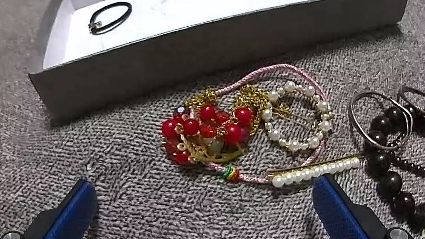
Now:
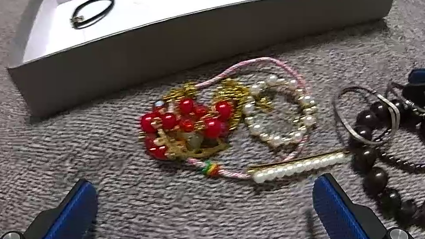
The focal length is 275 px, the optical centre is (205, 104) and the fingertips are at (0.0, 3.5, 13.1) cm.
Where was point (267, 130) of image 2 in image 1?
[285, 136]
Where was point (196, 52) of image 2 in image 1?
[216, 59]
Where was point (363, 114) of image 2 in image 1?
[378, 119]
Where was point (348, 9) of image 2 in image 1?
[362, 15]
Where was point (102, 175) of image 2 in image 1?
[124, 179]
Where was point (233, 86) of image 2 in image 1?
[252, 92]
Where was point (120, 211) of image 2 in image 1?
[142, 214]
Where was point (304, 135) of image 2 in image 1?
[321, 141]
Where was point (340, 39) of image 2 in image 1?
[355, 45]
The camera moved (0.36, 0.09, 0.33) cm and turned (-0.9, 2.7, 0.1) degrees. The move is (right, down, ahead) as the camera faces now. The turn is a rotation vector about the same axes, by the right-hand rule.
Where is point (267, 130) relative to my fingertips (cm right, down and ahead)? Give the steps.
In image 1: (285, 136)
Lens distortion: small
With the camera's turn undone = (285, 136) rotated by (0.9, -2.7, -0.1) degrees = (271, 131)
Parallax in x = 271 - 267 = 4 px, too small to triangulate
Depth by eye: about 14.0 cm
Right of the camera = (x - centre x) * depth / focal length = (267 - 205) * 14.0 / 275 = 3.2 cm
Down from the camera = (y - centre y) * depth / focal length = (130 - 104) * 14.0 / 275 = 1.3 cm
Offset = (right, down, depth) - fingertips = (3.2, 1.3, 14.0) - (0.0, 3.5, 13.1) = (3.2, -2.2, 0.9) cm
Is that point where the fingertips would close? no
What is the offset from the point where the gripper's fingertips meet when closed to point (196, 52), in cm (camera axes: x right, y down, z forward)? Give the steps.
In image 1: (216, 59)
Lens distortion: small
With the camera's turn undone = (216, 59) rotated by (0.9, -2.7, -0.1) degrees = (203, 55)
Parallax in x = 203 - 196 = 7 px, too small to triangulate
Depth by eye: about 14.8 cm
Right of the camera = (x - centre x) * depth / focal length = (196 - 205) * 14.8 / 275 = -0.5 cm
Down from the camera = (y - centre y) * depth / focal length = (52 - 104) * 14.8 / 275 = -2.8 cm
Offset = (right, down, depth) - fingertips = (-0.5, -2.8, 14.8) - (0.0, 3.5, 13.1) = (-0.5, -6.3, 1.7) cm
Is that point where the fingertips would close? no
